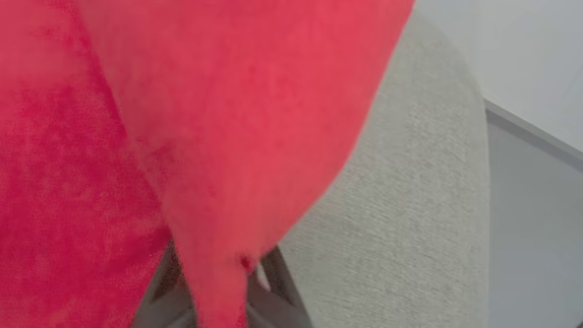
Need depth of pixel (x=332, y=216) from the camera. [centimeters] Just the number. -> 27.5
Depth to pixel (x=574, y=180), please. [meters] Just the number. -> 0.926
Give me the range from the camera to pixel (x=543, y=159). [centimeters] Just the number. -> 90.2
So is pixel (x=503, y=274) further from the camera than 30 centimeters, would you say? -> Yes.
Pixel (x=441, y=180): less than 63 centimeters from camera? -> Yes.
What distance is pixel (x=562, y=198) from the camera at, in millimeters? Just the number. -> 896
